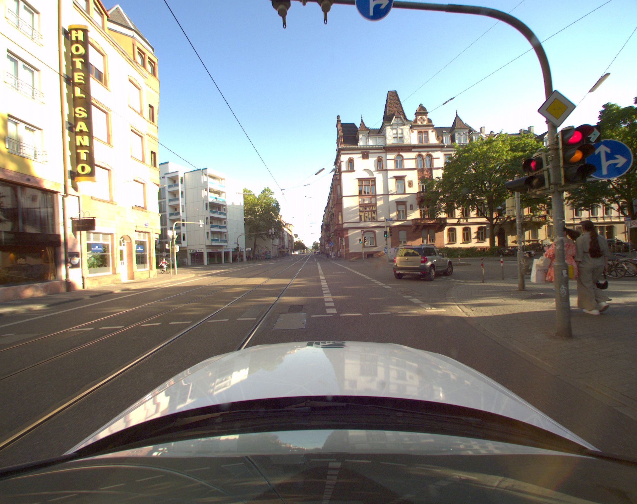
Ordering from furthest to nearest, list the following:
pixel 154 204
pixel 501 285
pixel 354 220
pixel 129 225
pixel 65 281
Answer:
pixel 354 220 → pixel 154 204 → pixel 129 225 → pixel 65 281 → pixel 501 285

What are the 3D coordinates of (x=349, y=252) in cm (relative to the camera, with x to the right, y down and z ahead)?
(400, 25, 3644)

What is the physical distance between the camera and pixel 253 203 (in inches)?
2307

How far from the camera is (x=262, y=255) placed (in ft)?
235

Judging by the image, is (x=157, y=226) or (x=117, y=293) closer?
(x=117, y=293)

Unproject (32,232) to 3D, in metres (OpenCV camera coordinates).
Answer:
(-13.21, -0.79, 10.86)

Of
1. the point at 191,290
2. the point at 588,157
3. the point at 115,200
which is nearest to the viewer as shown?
the point at 588,157

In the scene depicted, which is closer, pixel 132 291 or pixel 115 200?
pixel 132 291

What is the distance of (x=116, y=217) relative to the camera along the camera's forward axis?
1524cm

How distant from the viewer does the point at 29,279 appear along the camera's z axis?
39.1 feet

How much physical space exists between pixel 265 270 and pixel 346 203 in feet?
63.1

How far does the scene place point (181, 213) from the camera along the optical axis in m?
46.4

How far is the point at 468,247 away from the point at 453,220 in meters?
5.62

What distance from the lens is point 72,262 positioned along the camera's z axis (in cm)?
1230

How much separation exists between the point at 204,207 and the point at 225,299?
43.1m

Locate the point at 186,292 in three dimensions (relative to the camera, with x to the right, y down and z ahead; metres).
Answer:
(-6.05, 1.83, 10.60)

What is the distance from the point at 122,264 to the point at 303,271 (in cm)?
1238

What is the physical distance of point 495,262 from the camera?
1893cm

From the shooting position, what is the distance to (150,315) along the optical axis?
665 cm

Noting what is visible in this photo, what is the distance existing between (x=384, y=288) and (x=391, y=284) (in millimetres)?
1047

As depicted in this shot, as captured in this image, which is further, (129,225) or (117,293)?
(129,225)

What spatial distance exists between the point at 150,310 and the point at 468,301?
9206 mm

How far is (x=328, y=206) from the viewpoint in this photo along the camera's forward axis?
72.0 meters
